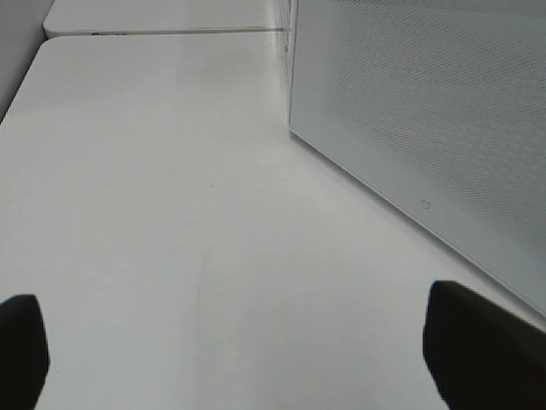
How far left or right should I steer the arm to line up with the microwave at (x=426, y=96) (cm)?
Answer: Right: 13.6 cm.
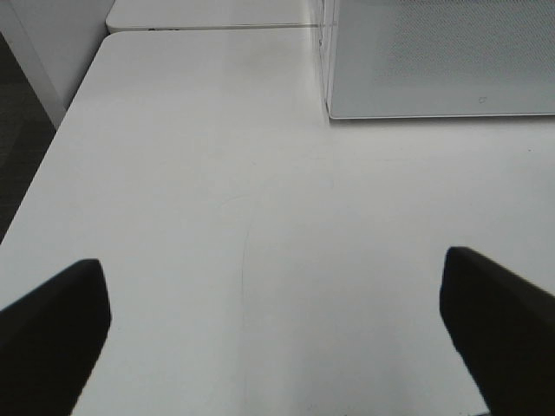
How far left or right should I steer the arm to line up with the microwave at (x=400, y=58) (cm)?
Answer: Right: 14.1 cm.
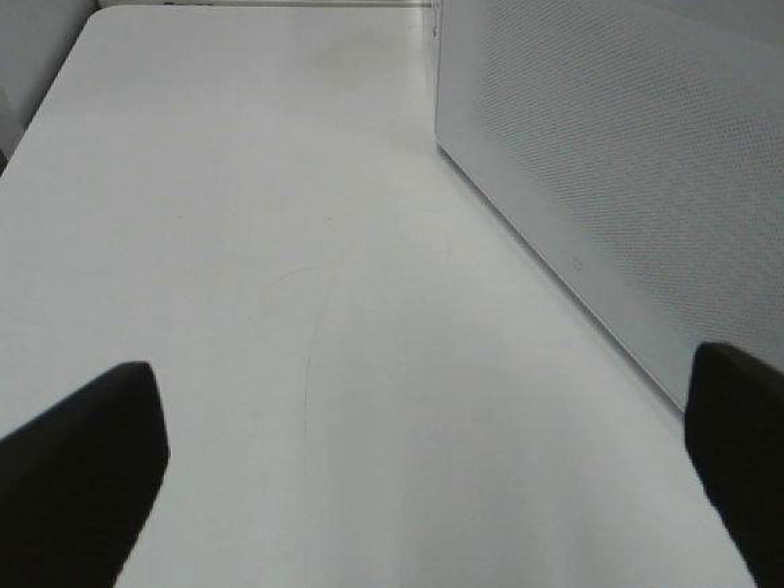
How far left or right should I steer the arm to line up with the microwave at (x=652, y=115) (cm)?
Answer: Right: 11.2 cm.
